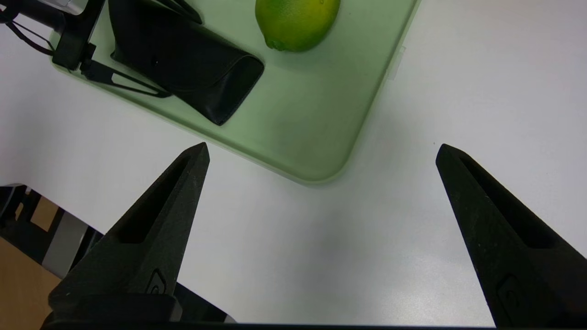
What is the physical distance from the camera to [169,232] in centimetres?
8.2

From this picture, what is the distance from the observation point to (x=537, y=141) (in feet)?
0.734

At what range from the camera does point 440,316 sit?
0.229 m

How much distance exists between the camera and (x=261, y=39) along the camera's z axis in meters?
0.288

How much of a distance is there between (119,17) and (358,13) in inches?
9.13

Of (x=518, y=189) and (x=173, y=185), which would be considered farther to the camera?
(x=518, y=189)

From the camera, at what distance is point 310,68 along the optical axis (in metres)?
0.273

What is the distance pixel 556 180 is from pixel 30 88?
552 millimetres

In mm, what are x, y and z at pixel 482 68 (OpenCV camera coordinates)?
(150, -79, 238)

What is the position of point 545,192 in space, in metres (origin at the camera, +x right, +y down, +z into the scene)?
(0.185, 0.019, 0.219)

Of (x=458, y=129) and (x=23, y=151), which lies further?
(x=23, y=151)

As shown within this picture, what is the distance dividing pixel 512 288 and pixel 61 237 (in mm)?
569

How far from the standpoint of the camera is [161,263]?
0.254 feet

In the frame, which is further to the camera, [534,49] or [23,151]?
[23,151]

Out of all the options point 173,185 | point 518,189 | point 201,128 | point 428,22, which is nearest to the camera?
point 173,185

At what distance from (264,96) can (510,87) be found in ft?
0.672

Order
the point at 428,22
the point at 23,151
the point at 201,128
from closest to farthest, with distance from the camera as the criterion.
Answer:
1. the point at 428,22
2. the point at 201,128
3. the point at 23,151

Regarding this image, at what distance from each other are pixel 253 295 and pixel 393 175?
16.4 cm

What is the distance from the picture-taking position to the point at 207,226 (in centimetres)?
28.7

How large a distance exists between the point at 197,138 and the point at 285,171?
9.8 centimetres

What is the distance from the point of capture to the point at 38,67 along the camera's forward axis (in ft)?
1.197

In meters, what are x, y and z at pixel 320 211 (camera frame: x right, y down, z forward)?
(0.021, 0.039, 0.260)

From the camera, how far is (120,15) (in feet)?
0.949
